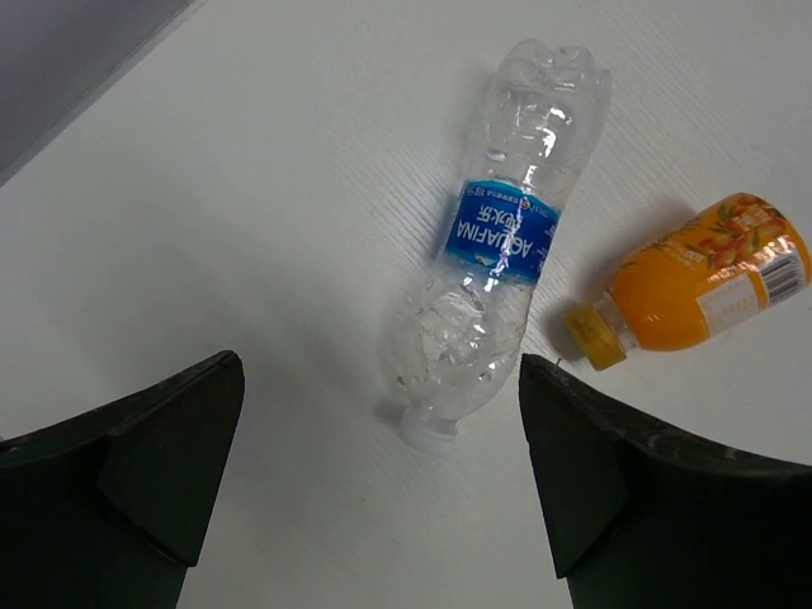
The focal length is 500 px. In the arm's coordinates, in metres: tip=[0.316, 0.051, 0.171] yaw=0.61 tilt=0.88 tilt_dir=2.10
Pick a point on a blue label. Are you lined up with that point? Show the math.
Blue label: pixel (503, 229)
Spot straight below the gripper: (365, 332)
Gap right in the picture ≈ 0.068 m
Gap up in the picture ≈ 0.055 m
Picture right, in the arm's axes = (cos(yaw), sin(yaw)) = (cos(0.61), sin(0.61)) = (0.820, 0.573)
Picture up, in the arm's axes = (-sin(yaw), cos(yaw)) = (-0.573, 0.820)
Move = gap right × picture right + gap up × picture up = 0.068 × (0.820, 0.573) + 0.055 × (-0.573, 0.820) = (0.024, 0.084) m
Target = tip + move = (0.316, 0.051) + (0.024, 0.084) = (0.340, 0.135) m
Distance to move = √(0.024² + 0.084²) = 0.087 m
Lined up (within 0.02 m)? 0.087 ≥ 0.02, so no
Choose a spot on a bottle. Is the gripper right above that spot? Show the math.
Bottle: pixel (546, 107)
Spot straight below the gripper: (365, 332)
Gap right in the picture ≈ 0.092 m
Gap up in the picture ≈ 0.119 m
Picture right, in the arm's axes = (cos(yaw), sin(yaw)) = (cos(0.61), sin(0.61)) = (0.820, 0.573)
Picture up, in the arm's axes = (-sin(yaw), cos(yaw)) = (-0.573, 0.820)
Move = gap right × picture right + gap up × picture up = 0.092 × (0.820, 0.573) + 0.119 × (-0.573, 0.820) = (0.007, 0.150) m
Target = tip + move = (0.316, 0.051) + (0.007, 0.150) = (0.323, 0.201) m
Distance to move = √(0.007² + 0.150²) = 0.150 m
Lined up (within 0.02 m)? 0.150 ≥ 0.02, so no
